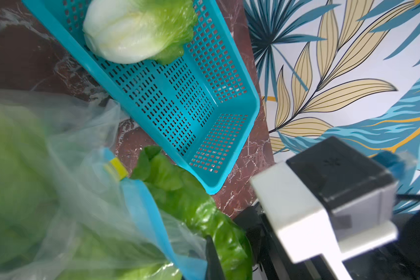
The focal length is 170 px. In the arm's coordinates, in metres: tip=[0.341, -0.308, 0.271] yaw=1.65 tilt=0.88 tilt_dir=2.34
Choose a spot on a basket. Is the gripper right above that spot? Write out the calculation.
Basket: at (166, 103)
Going straight down, the gripper lands at: (100, 185)
Gap right in the image ≈ 0.119 m
Gap up in the image ≈ 0.151 m
Image right, in the arm's axes = (cos(yaw), sin(yaw)) = (cos(1.65), sin(1.65)) = (-0.079, 0.997)
Image up, in the arm's axes = (-sin(yaw), cos(yaw)) = (-0.997, -0.079)
Move = gap right × image right + gap up × image up = 0.119 × (-0.079, 0.997) + 0.151 × (-0.997, -0.079) = (-0.160, 0.107) m
Target = tip + move = (0.341, -0.308) + (-0.160, 0.107) = (0.181, -0.201) m
Length of the move = √((-0.160)² + 0.107²) = 0.192 m
Lined up (within 0.02 m)? 0.192 ≥ 0.02, so no
